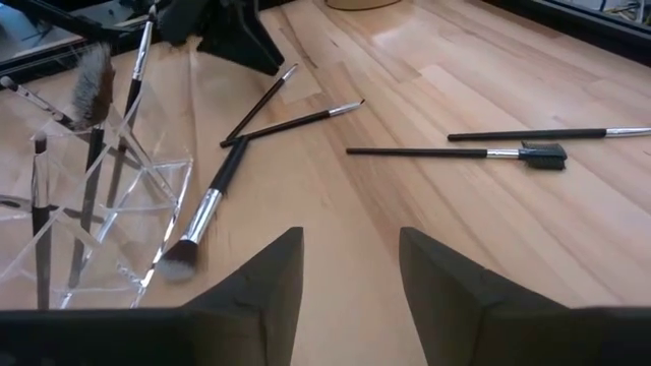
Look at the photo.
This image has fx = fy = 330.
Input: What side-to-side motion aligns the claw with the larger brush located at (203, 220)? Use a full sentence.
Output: The lateral offset of the larger brush located at (203, 220) from the gripper fingertips is 0.095 m left.
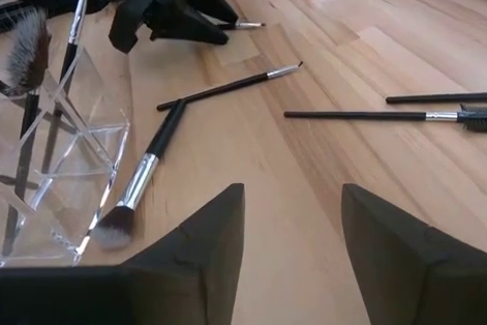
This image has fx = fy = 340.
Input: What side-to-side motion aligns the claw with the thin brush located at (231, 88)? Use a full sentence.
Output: The lateral offset of the thin brush located at (231, 88) from the gripper fingertips is 0.041 m left.
